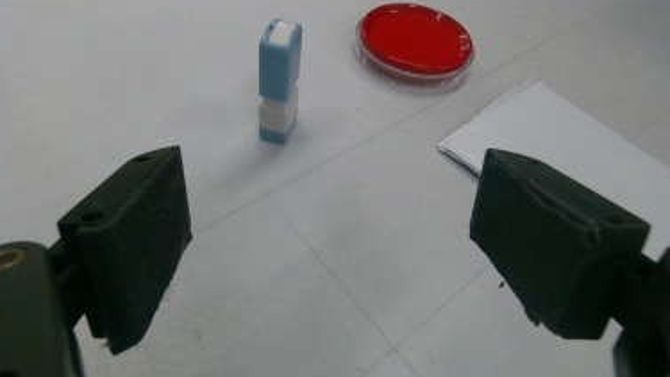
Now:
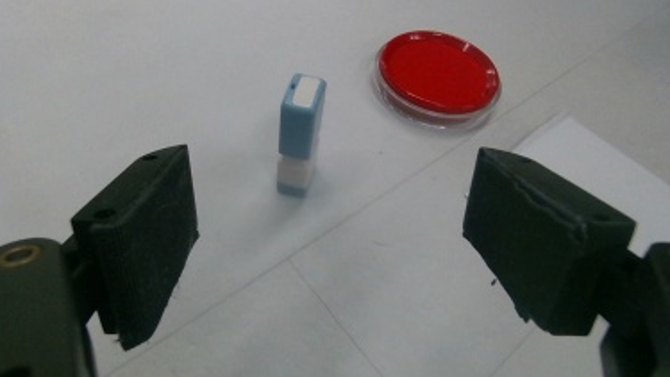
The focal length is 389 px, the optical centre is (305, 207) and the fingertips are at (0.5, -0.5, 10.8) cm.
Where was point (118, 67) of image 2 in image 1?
[116, 31]
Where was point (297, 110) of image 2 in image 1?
[274, 48]
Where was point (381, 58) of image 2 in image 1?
[361, 27]
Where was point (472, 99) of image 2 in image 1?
[447, 61]
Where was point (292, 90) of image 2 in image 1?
[269, 30]
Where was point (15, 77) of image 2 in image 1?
[17, 39]
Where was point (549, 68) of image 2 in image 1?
[522, 39]
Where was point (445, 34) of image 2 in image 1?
[420, 6]
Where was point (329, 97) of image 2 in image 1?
[312, 60]
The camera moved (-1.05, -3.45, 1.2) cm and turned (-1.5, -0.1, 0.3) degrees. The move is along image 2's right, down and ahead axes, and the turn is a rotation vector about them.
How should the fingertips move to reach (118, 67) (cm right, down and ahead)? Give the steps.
Same point in image 1: (116, 31)
Lens distortion: small
Without the rotation = (116, 31) rotated by (1.5, 0.1, -0.3) degrees = (114, 20)
Parallax in y = 20 − 67 = -47 px
Pixels from centre = 20 − 207 = -187 px
Depth = (focal length × move down − pixels from centre × move ahead) ÷ parallax = (389 × (-3.45) − (-187) × 1.2) ÷ (-47) = (-1342.05 − (-224.4)) ÷ (-47) = -1117.65 ÷ (-47) = 23.8 cm
Right of the camera = (x − centre x) × depth ÷ focal length = (118 − 305) × 23.8 ÷ 389 = -11.4 cm
Down from the camera = (y − centre y) × depth ÷ focal length = (67 − 207) × 23.8 ÷ 389 = -8.6 cm
Offset = (right, down, depth) − fingertips = (-11.4, -8.6, 23.8) − (0.5, -0.5, 10.8) = (-11.9, -8.1, 13.0) cm
Is that point where the fingertips would close? no
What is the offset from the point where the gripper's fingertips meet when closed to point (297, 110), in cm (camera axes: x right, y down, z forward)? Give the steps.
Same point in image 1: (274, 48)
Lens distortion: small
Without the rotation = (274, 48) rotated by (1.5, 0.1, -0.3) degrees = (273, 36)
Parallax in y = 36 − 110 = -74 px
Pixels from centre = 36 − 207 = -171 px
Depth = (focal length × move down − pixels from centre × move ahead) ÷ parallax = (389 × (-3.45) − (-171) × 1.2) ÷ (-74) = (-1342.05 − (-205.2)) ÷ (-74) = -1136.85 ÷ (-74) = 15.4 cm
Right of the camera = (x − centre x) × depth ÷ focal length = (297 − 305) × 15.4 ÷ 389 = -0.3 cm
Down from the camera = (y − centre y) × depth ÷ focal length = (110 − 207) × 15.4 ÷ 389 = -3.8 cm
Offset = (right, down, depth) − fingertips = (-0.3, -3.8, 15.4) − (0.5, -0.5, 10.8) = (-0.8, -3.3, 4.6) cm
Is that point where the fingertips would close? no
